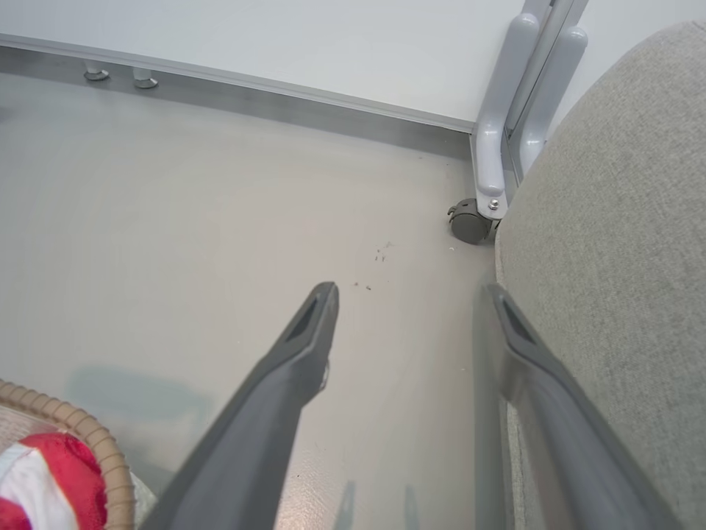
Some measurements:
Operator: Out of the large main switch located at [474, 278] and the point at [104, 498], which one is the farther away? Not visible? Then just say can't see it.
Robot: can't see it
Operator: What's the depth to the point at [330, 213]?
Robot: Somewhere near 50.4 cm.
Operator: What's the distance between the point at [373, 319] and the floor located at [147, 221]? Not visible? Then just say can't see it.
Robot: Approximately 30.5 cm.
